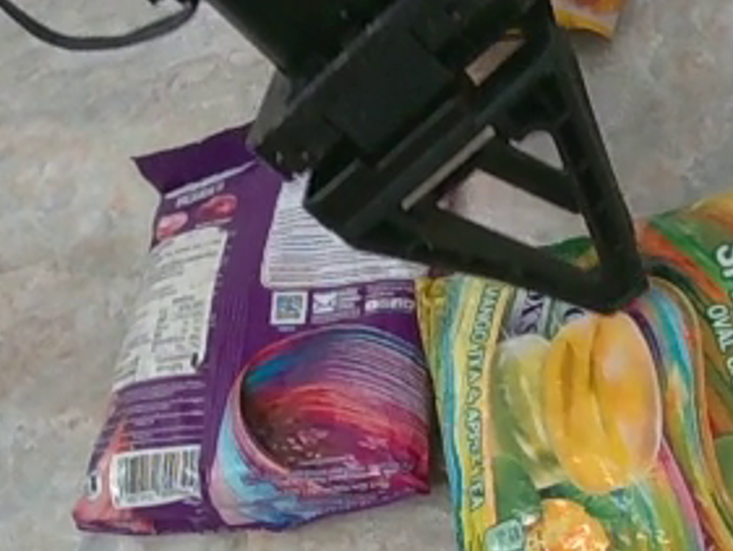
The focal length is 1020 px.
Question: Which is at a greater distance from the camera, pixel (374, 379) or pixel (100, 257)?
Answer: pixel (100, 257)

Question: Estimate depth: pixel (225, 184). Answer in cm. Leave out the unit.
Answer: 39.2

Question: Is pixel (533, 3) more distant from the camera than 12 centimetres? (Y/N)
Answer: Y

